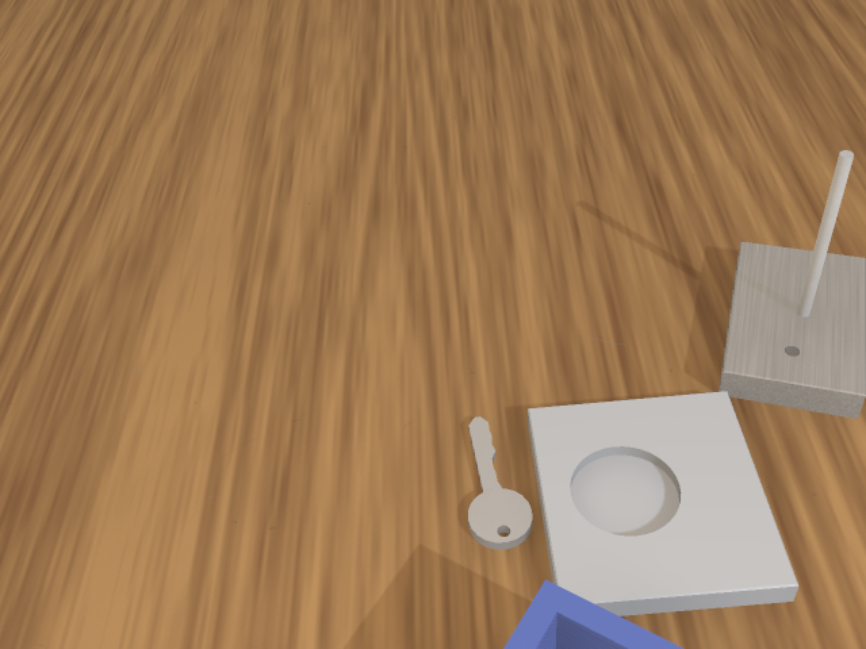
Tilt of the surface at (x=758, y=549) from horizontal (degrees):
0
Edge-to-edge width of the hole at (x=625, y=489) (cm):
3
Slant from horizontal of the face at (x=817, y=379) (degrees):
1
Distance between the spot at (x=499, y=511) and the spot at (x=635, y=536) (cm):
4
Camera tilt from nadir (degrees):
46
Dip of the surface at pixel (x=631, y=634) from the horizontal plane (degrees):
0
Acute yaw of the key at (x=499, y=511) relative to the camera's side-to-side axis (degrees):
73
